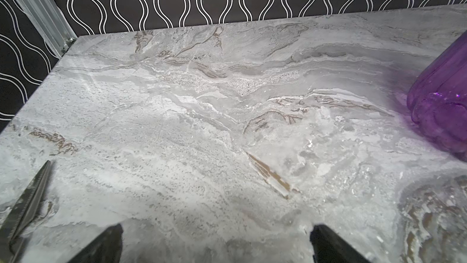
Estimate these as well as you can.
**Question:** how much to move the arm left or right and up or down so it lines up with the purple vase at column 443, row 94
In cm, please. Reply in plain English.
**Answer:** To line the gripper up with the purple vase at column 443, row 94, it should move 19.3cm to the right and 3.3cm up.

**Question:** How far is the purple vase at column 443, row 94 from where the picture was taken? In cm, please. Reply in plain English.
**Answer:** In this image, the depth of the purple vase at column 443, row 94 is roughly 16.8cm.

